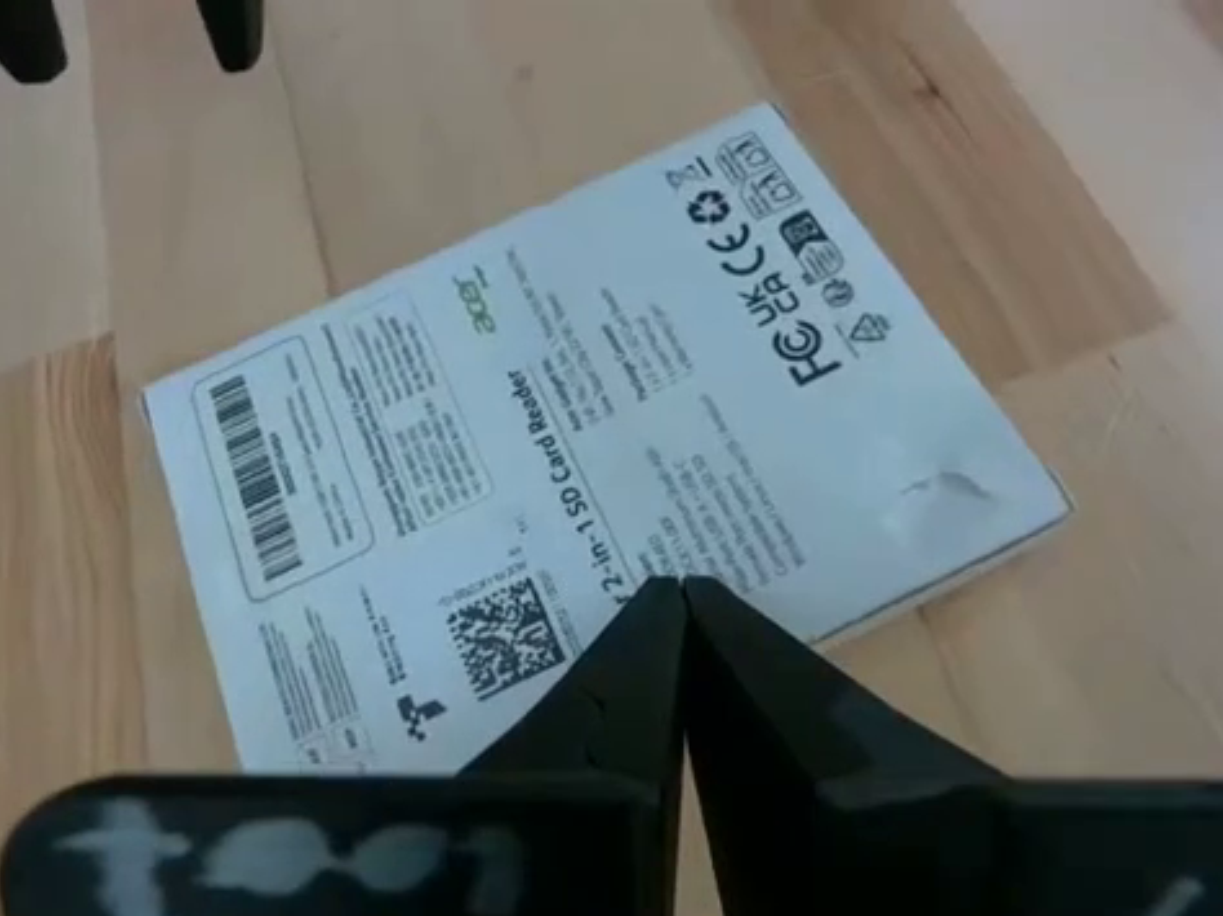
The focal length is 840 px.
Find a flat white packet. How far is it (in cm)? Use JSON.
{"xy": [586, 478], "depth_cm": 11.5}
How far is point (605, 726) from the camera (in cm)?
6.7
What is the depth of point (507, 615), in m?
0.108
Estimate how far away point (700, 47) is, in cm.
14.7
